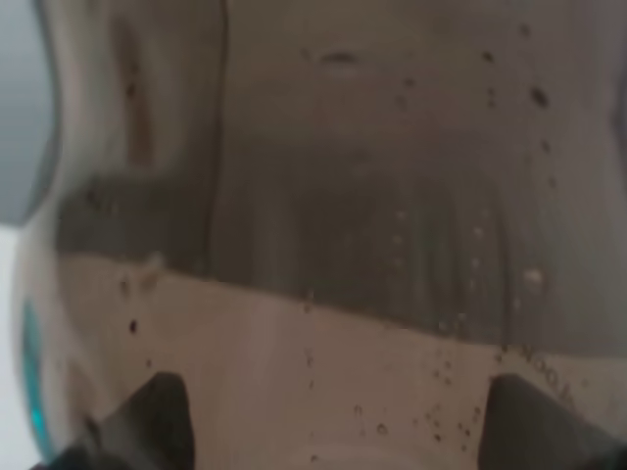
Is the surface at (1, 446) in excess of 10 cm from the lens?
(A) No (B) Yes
B
